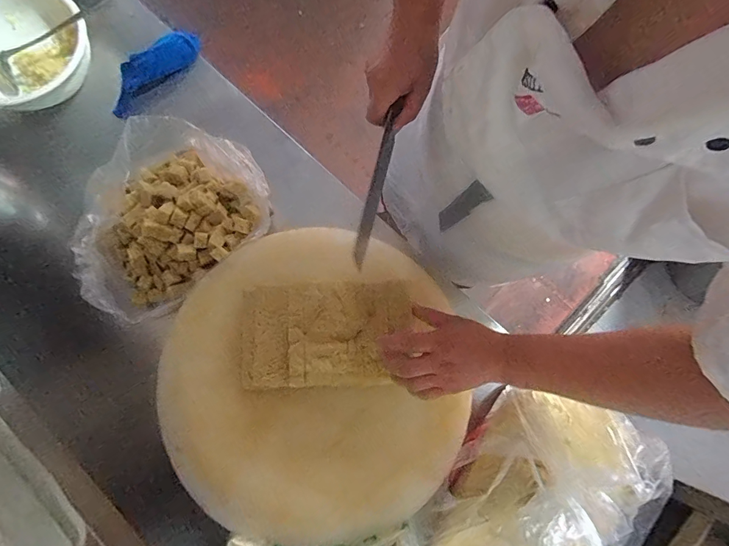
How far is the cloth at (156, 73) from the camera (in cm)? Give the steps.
Endpoints: (113, 110), (200, 41)
True size ≈ 21.7 cm
Size in the image = √((200 - 113)² + (110 - 41)²) = 111 px
Focal length ≈ 370 px
Depth = focal length × true size / size in the image = 370 × 21.7 / 111 = 72.3 cm
